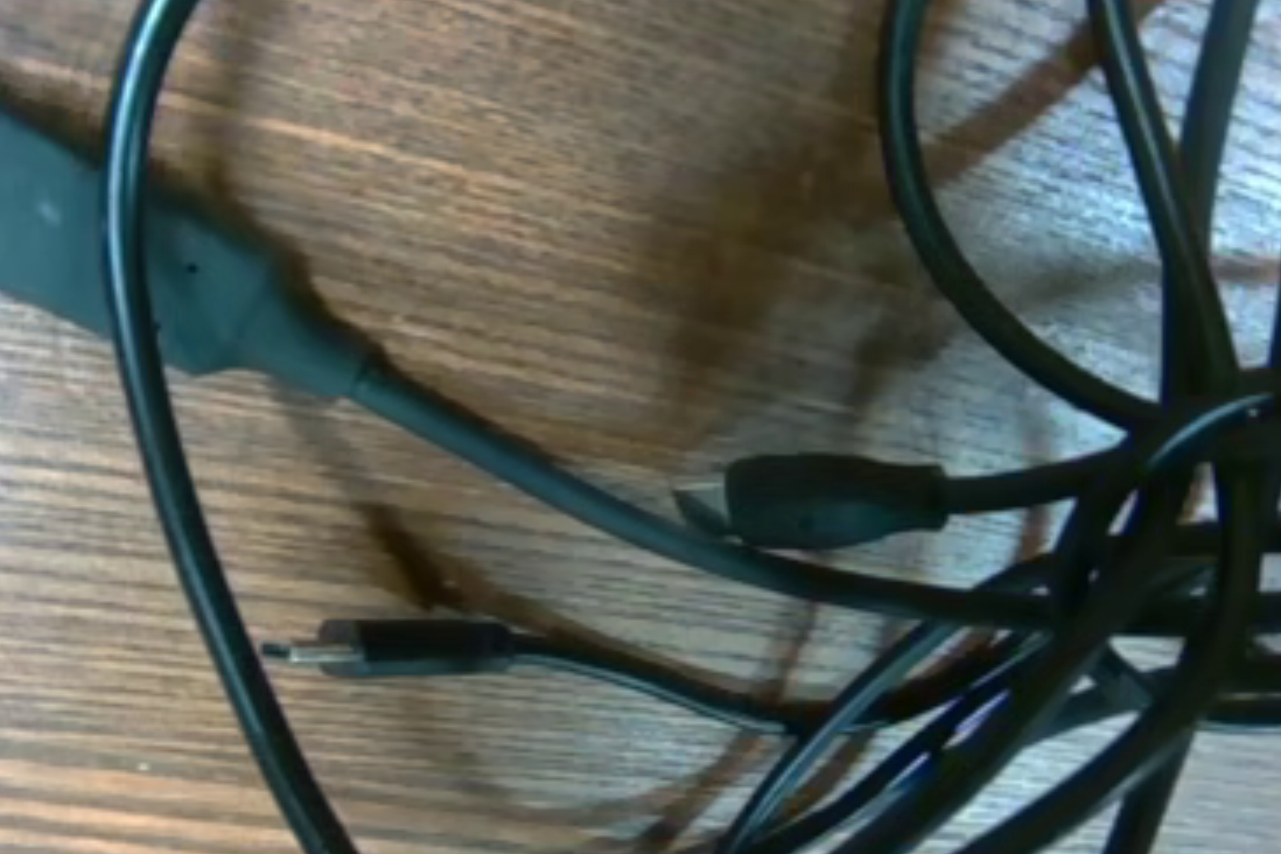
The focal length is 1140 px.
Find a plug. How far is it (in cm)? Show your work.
Location: (789, 502)
Endpoints: (677, 500), (946, 500)
Size in the image = 946 - 677 = 269 px
Real size ~ 3.1 cm
Depth = focal length * real size / size in the image = 1140 * 3.1 / 269 = 13.1 cm
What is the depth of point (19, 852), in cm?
13.6
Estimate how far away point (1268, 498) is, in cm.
10.3
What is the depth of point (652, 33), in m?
0.103
